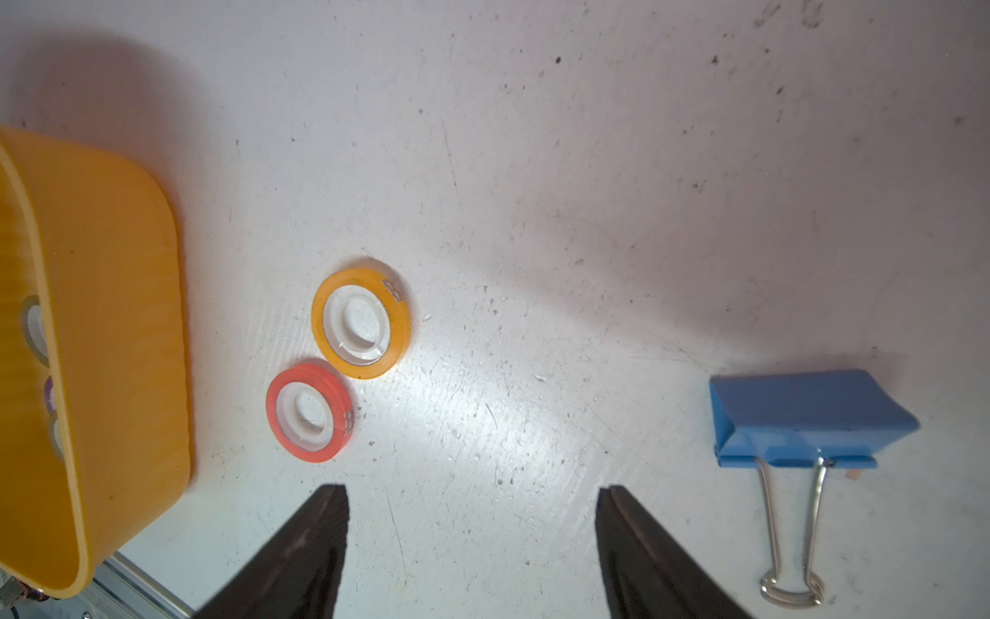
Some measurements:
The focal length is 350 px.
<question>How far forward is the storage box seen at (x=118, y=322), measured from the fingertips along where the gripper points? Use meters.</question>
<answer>That'd be 0.094 m.</answer>
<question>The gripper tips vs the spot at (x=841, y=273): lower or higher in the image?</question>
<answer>The gripper tips are lower in the image.</answer>
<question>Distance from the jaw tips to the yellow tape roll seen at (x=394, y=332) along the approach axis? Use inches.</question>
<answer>It's 3.4 in.</answer>
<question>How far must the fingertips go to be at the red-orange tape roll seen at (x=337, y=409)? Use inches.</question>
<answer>Roughly 5.0 in.</answer>
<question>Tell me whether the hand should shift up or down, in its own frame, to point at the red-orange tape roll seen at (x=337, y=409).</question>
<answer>To aim directly at the red-orange tape roll seen at (x=337, y=409), the end effector must shift, in its own frame, down.</answer>
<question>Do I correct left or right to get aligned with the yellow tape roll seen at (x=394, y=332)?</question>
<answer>Left, no doubt.</answer>
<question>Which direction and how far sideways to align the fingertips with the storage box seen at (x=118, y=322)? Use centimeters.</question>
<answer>For the storage box seen at (x=118, y=322): 19.1 cm left.</answer>
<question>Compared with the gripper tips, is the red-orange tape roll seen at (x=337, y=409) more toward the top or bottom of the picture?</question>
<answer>The red-orange tape roll seen at (x=337, y=409) is nearer the top of the picture than the gripper tips.</answer>
